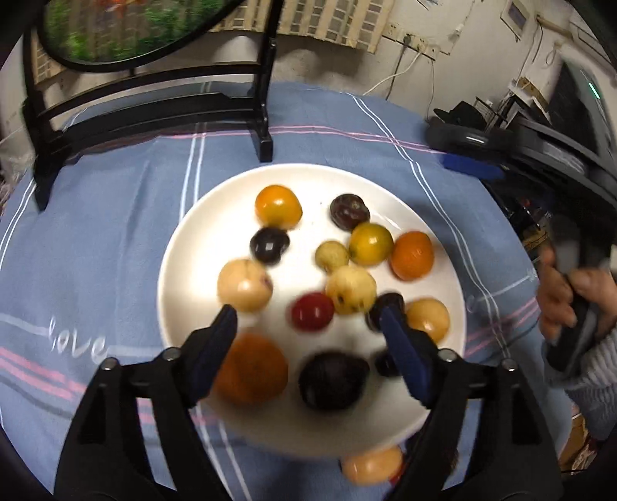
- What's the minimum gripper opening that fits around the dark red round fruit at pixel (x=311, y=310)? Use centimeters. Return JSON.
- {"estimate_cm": 3}
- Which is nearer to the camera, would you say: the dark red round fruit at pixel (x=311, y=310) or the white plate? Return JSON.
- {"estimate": "dark red round fruit"}
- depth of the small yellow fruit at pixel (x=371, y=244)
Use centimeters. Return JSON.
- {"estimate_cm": 19}
